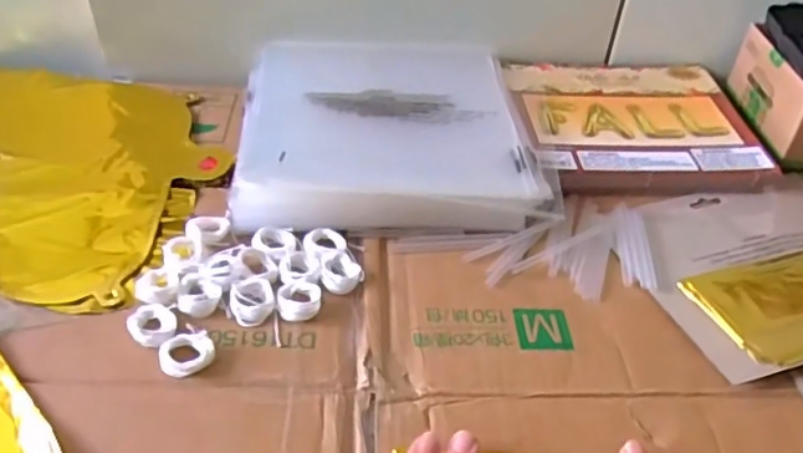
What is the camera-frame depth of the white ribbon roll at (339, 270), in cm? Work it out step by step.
Edges: (341, 251), (341, 295)
True size parallel to the image plane ≈ 2.8 cm
Apparent size = 295 - 251 = 44 px
Focal length ≈ 720 px
Distance from the camera = focal length × true size / apparent size = 720 × 2.8 / 44 = 45.8 cm
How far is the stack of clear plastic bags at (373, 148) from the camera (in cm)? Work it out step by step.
Edges: (229, 190), (560, 190)
True size parallel to the image plane ≈ 26.4 cm
Apparent size = 560 - 229 = 331 px
Distance from the camera = focal length × true size / apparent size = 720 × 26.4 / 331 = 57.4 cm
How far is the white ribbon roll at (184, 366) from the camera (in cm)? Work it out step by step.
Edges: (159, 364), (215, 345)
True size parallel to the image plane ≈ 3.3 cm
Apparent size = √((215 - 159)² + (364 - 345)²) = 59 px
Distance from the camera = focal length × true size / apparent size = 720 × 3.3 / 59 = 40.3 cm
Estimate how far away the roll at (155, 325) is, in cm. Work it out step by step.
Edges: (126, 325), (177, 325)
True size parallel to the image plane ≈ 3.0 cm
Apparent size = 177 - 126 = 51 px
Distance from the camera = focal length × true size / apparent size = 720 × 3.0 / 51 = 42.4 cm
